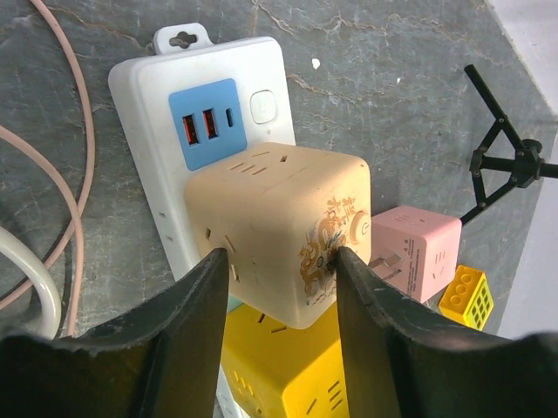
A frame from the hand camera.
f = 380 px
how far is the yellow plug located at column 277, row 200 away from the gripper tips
around 32 mm

